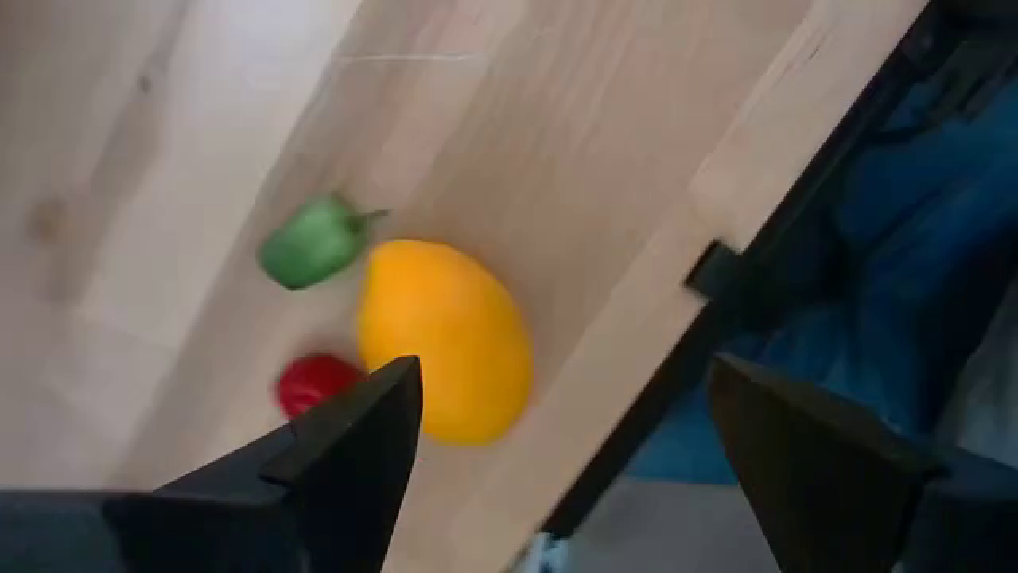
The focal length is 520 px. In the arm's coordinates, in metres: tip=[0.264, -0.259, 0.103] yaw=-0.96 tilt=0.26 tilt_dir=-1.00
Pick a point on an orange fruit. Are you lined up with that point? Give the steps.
Orange fruit: pixel (442, 338)
Where the gripper would land: (496, 287)
Error right in the picture ≈ -0.020 m
Error up in the picture ≈ -0.009 m
Picture right, in the arm's axes = (cos(yaw), sin(yaw)) = (cos(-0.96), sin(-0.96)) = (0.574, -0.819)
Picture up, in the arm's axes = (-sin(yaw), cos(yaw)) = (0.819, 0.574)
Move = error right · picture right + error up · picture up = -0.020 · (0.574, -0.819) + (-0.009) · (0.819, 0.574) = (-0.019, 0.011) m
New position = tip + move = (0.264, -0.259) + (-0.019, 0.011) = (0.245, -0.248) m
Distance to move = √((-0.019)² + 0.011²) = 0.022 m
Lined up (within 0.02 m)? 0.022 ≥ 0.02, so no
